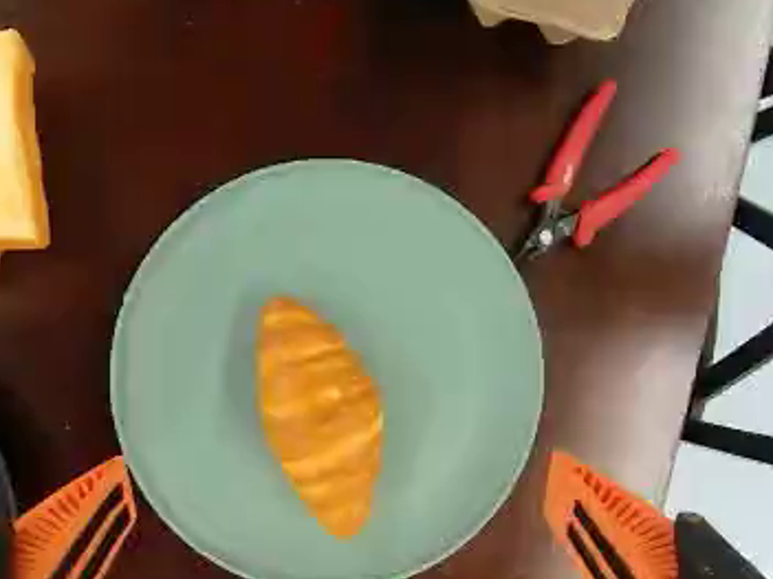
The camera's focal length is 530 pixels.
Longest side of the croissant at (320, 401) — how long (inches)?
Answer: Roughly 4.9 inches.
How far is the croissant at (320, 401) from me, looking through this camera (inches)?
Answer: I'd say 11.2 inches.
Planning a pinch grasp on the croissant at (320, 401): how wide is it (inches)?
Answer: It measures about 2.7 inches.
